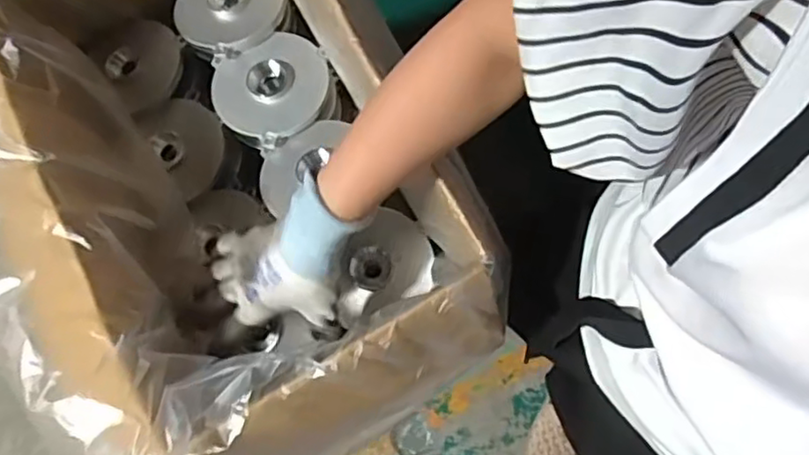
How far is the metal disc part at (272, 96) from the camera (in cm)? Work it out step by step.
Edge pixels: (216, 114), (327, 61)
True size: about 11.9 cm
Size in pixels = sqrt((327 - 216)^2 + (114 - 61)^2) = 123 px
Focal length: about 660 px
Distance from the camera = focal length * true size / size in pixels = 660 * 11.9 / 123 = 63.9 cm
